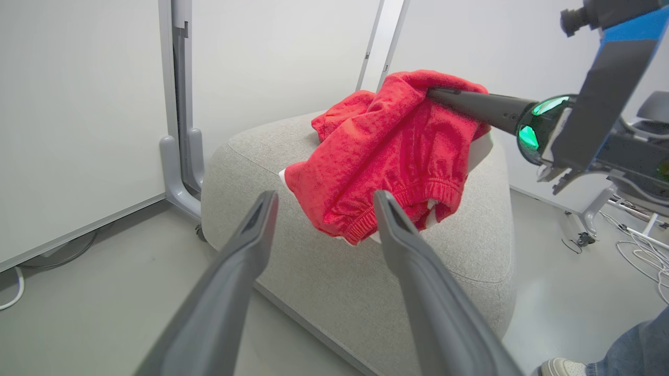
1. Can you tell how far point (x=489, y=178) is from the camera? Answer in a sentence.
Looking through the camera, point (x=489, y=178) is about 20.7 inches away.
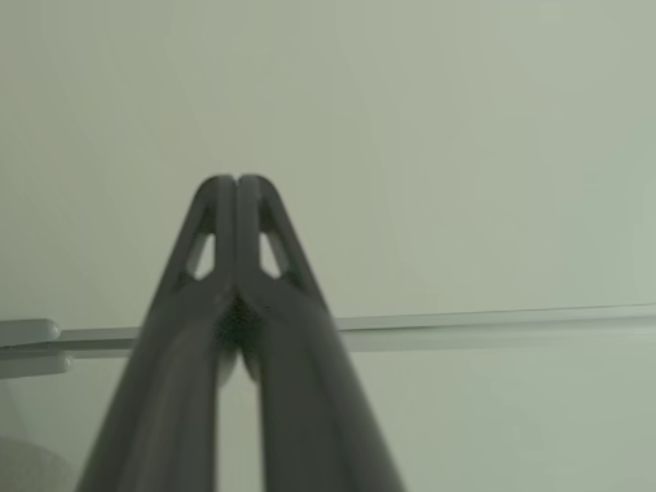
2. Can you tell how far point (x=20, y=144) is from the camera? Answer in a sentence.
Looking through the camera, point (x=20, y=144) is about 26.5 inches away.
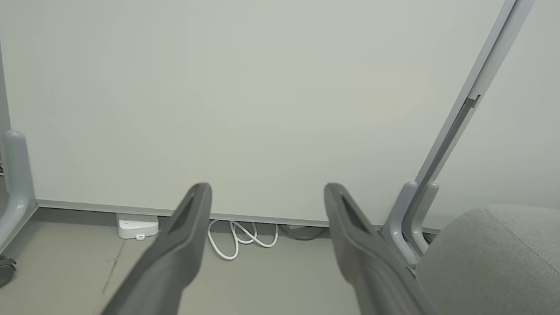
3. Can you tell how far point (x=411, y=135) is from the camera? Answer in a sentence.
Looking through the camera, point (x=411, y=135) is about 30.5 inches away.
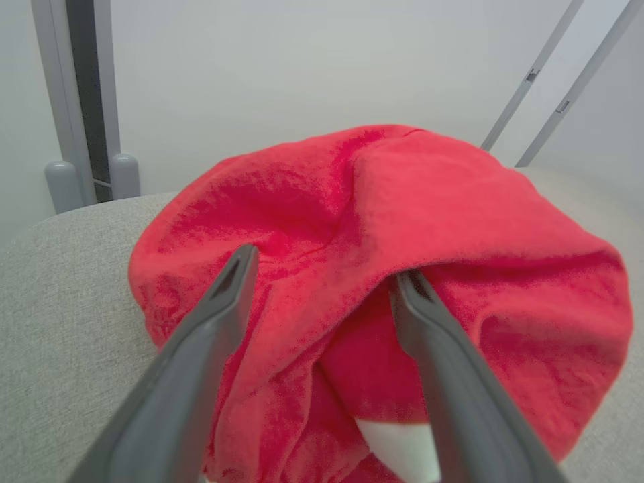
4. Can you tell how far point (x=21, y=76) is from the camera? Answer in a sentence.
Looking through the camera, point (x=21, y=76) is about 14.6 inches away.
